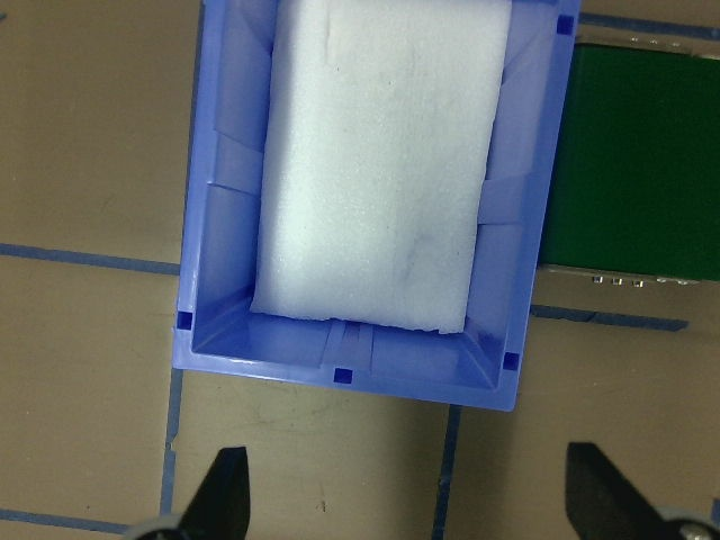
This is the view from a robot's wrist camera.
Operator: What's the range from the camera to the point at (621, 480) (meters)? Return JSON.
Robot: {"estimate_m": 0.123}
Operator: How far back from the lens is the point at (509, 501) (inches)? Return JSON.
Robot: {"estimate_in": 17.9}
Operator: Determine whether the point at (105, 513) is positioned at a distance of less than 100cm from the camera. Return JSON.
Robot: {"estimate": true}
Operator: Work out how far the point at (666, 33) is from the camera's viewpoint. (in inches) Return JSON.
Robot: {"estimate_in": 16.3}
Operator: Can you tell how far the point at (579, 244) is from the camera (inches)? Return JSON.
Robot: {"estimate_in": 14.1}
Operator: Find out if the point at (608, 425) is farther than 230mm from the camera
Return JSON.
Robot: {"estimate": true}
